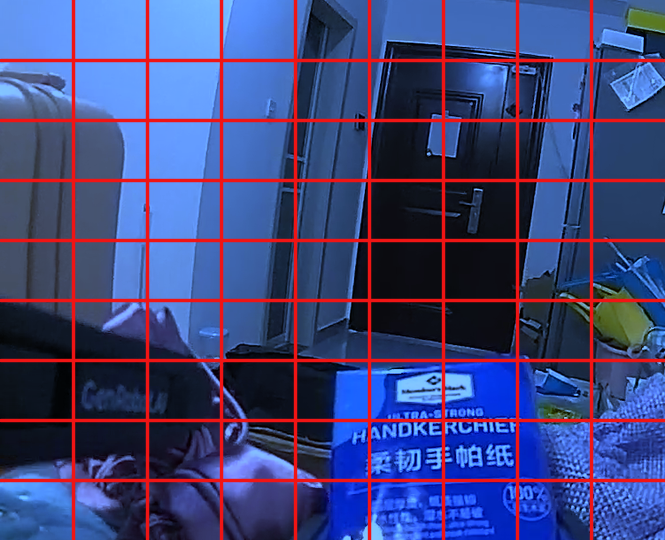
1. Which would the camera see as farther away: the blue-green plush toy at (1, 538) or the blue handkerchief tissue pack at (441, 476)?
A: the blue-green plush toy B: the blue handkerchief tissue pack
A
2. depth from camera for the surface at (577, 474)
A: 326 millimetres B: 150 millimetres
B
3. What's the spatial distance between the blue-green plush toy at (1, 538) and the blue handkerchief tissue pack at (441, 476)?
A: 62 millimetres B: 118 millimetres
B
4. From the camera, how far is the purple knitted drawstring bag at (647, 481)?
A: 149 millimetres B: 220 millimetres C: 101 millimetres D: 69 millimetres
A
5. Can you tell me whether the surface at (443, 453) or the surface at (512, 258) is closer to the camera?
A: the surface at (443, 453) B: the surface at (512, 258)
A
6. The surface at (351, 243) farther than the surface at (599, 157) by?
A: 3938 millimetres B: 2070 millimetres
B
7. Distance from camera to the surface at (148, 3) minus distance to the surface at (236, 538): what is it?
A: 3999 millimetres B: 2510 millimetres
B
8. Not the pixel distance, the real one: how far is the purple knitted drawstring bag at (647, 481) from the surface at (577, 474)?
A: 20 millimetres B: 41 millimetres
A
